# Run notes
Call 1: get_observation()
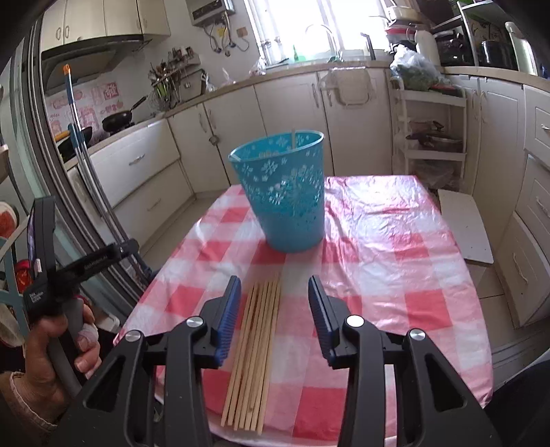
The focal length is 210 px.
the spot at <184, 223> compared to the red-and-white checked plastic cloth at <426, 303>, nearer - the red-and-white checked plastic cloth at <426, 303>
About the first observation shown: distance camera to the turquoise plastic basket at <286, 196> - 262 millimetres
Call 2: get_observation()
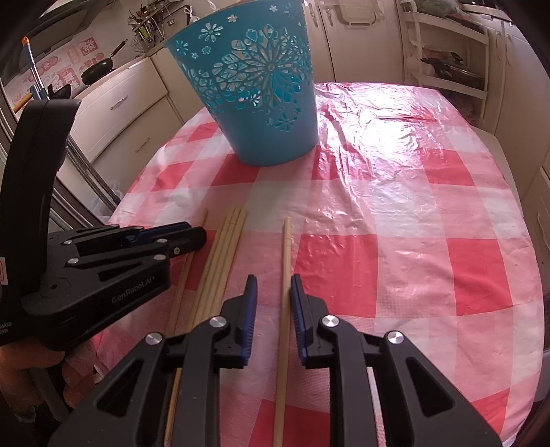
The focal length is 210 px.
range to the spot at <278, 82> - 140 millimetres
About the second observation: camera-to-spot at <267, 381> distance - 98 millimetres
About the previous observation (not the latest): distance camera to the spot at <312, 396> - 150 millimetres
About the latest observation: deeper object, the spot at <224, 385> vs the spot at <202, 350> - the spot at <224, 385>
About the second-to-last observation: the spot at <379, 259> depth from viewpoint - 272 millimetres
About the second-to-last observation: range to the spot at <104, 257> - 158 millimetres
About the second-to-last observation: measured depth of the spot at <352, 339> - 72 millimetres
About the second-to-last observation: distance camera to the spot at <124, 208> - 1024 millimetres
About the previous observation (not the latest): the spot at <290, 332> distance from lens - 219 millimetres
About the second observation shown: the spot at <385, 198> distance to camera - 150 millimetres
